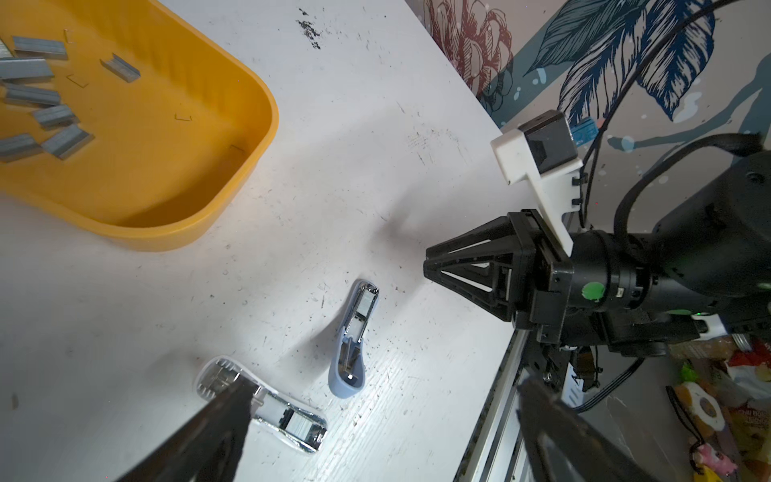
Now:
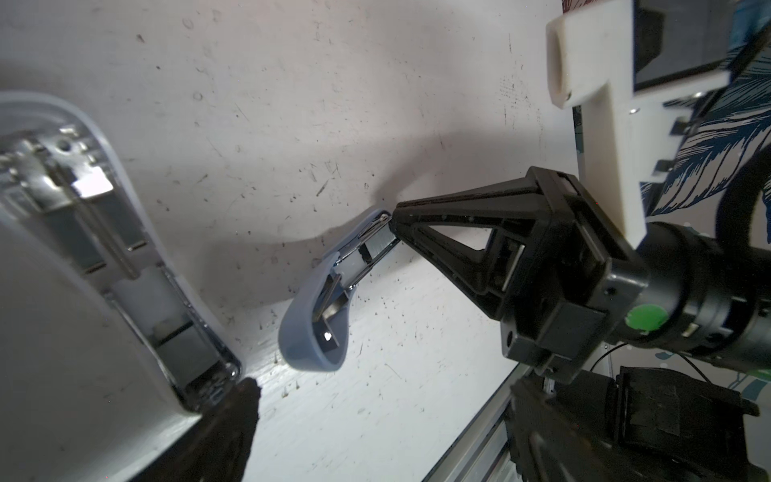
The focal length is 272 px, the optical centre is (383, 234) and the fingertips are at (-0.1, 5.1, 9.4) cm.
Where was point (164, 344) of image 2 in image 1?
[286, 426]
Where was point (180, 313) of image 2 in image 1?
[287, 409]
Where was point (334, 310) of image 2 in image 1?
[353, 360]
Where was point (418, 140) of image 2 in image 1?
[366, 229]
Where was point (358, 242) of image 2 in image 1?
[353, 312]
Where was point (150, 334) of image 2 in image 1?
[279, 425]
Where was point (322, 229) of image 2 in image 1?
[332, 323]
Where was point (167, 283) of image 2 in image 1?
[276, 399]
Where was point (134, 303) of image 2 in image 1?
[267, 415]
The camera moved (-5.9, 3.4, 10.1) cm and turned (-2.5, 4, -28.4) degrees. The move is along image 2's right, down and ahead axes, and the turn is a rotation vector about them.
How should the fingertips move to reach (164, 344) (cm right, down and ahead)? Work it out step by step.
In image 1: (286, 426)
Lens distortion: small, but non-square pixels can throw off triangulation
Depth ≈ 9.6 cm
Right of the camera ≈ -7.8 cm
Down from the camera ≈ 3.6 cm
Offset = (right, down, depth) - fingertips = (-7.8, 3.6, 9.6) - (-0.1, 5.1, 9.4) = (-7.7, -1.5, 0.2) cm
Between the fingers? no
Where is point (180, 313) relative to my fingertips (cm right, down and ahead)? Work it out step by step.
In image 1: (287, 409)
Lens distortion: small, but non-square pixels can throw off triangulation
Depth ≈ 10.0 cm
Right of the camera ≈ -7.5 cm
Down from the camera ≈ 2.7 cm
Offset = (right, down, depth) - fingertips = (-7.5, 2.7, 10.0) - (-0.1, 5.1, 9.4) = (-7.4, -2.4, 0.6) cm
Between the fingers? no
